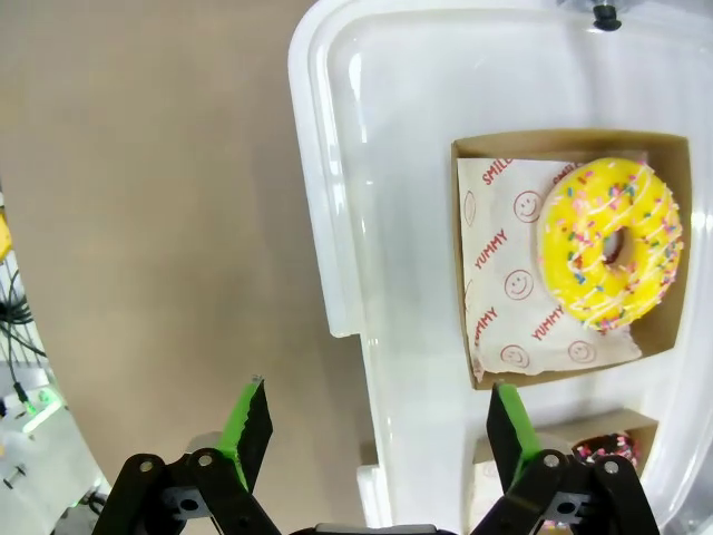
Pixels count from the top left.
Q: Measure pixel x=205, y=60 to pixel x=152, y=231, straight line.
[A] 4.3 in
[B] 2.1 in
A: [A] 4.3 in
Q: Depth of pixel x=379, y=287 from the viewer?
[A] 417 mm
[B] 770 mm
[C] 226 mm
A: [C] 226 mm
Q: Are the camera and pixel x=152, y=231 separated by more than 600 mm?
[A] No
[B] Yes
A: [A] No
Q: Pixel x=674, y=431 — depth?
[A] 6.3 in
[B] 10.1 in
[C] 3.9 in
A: [B] 10.1 in
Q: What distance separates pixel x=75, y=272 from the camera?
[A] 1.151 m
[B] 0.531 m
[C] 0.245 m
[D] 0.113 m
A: [C] 0.245 m
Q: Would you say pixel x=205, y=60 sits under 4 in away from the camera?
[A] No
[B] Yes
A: [A] No
